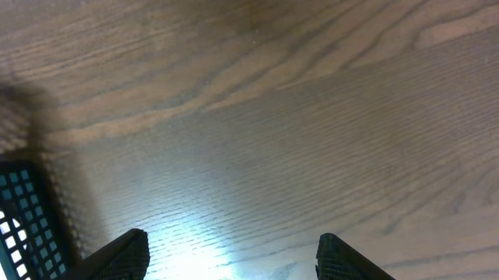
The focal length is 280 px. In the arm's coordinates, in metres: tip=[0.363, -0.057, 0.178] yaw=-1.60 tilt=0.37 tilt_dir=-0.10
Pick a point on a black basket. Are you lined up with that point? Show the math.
Black basket: pixel (3, 184)
Where the gripper would land: (226, 174)
Offset right in the picture ≈ -0.185 m
Offset up in the picture ≈ -0.001 m
Picture right, in the arm's axes = (cos(yaw), sin(yaw)) = (cos(-1.60), sin(-1.60)) = (-0.029, -1.000)
Picture up, in the arm's axes = (-sin(yaw), cos(yaw)) = (1.000, -0.029)
Move = offset right × picture right + offset up × picture up = -0.185 × (-0.029, -1.000) + (-0.001) × (1.000, -0.029) = (0.004, 0.185) m
Target = tip + move = (0.363, -0.057) + (0.004, 0.185) = (0.367, 0.128) m
Distance to move = √(0.004² + 0.185²) = 0.185 m
Lined up (within 0.02 m)? 0.185 ≥ 0.02, so no
